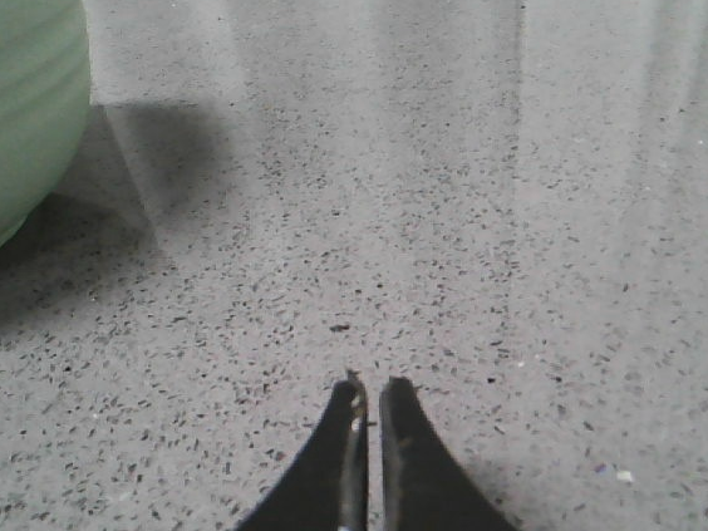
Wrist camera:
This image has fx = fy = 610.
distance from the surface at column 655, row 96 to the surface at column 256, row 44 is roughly 260 mm
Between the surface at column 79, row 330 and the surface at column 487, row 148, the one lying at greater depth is the surface at column 487, row 148.
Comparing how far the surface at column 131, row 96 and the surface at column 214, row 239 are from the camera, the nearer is the surface at column 214, row 239.
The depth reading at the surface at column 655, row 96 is 287 mm.
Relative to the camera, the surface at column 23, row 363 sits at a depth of 197 mm.
